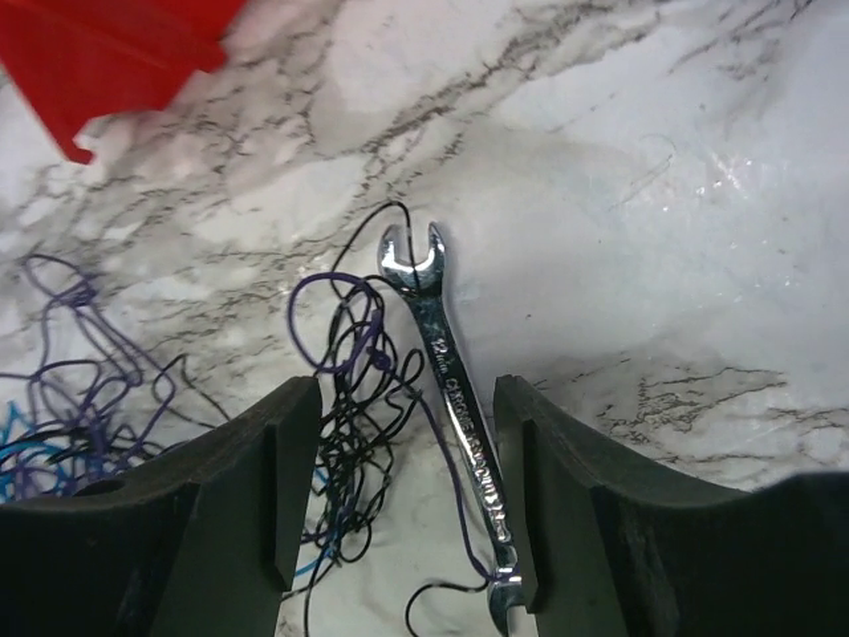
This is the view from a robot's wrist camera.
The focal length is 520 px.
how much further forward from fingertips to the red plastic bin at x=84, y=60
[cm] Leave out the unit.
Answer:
7.8
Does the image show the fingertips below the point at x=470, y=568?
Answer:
no
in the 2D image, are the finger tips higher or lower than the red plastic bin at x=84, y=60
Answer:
lower
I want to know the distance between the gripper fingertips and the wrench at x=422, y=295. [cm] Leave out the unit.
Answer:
3.8
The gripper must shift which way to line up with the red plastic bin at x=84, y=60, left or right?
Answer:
left
